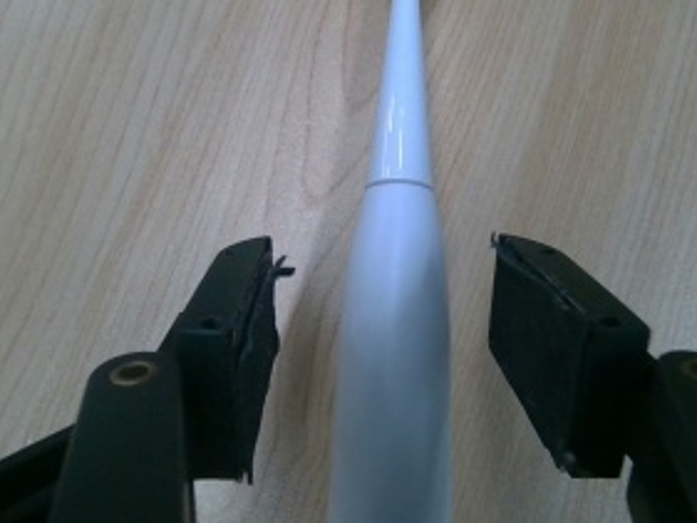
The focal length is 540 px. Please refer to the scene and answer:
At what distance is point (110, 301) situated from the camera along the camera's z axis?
0.434 ft

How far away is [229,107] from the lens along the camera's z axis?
0.14 m

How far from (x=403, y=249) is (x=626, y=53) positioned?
0.319 ft

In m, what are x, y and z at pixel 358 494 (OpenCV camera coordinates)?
(0.002, 0.039, 0.090)

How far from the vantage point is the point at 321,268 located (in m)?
0.13

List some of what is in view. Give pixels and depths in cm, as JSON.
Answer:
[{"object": "toothbrush", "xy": [395, 323], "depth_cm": 9.4}]

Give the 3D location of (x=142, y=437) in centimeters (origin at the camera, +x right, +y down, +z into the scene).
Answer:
(-2.2, 1.9, 5.7)

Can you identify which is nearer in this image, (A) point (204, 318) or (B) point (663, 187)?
(A) point (204, 318)

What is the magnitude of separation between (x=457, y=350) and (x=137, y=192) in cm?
9.0

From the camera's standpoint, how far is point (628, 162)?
0.14 meters

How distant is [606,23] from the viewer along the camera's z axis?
5.81 inches

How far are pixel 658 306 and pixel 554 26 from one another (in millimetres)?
79

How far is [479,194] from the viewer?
5.44 inches

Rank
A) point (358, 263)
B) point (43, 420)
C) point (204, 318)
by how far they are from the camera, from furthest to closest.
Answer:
point (43, 420)
point (358, 263)
point (204, 318)

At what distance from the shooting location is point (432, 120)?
14.2 centimetres

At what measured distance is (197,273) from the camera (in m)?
0.13

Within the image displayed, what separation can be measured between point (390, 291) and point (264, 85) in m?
0.08

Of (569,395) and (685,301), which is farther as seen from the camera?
(685,301)
